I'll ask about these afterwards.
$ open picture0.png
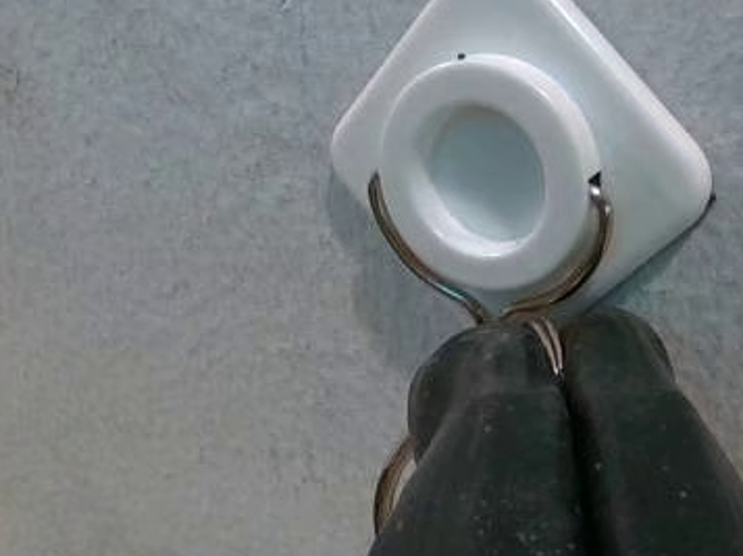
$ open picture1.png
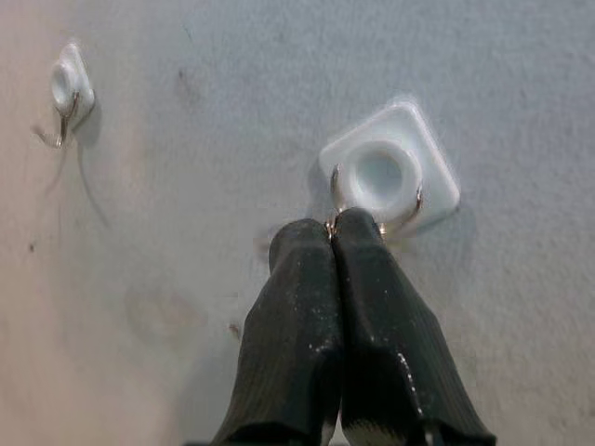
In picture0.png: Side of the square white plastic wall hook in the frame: right.
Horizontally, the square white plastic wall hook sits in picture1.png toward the right.
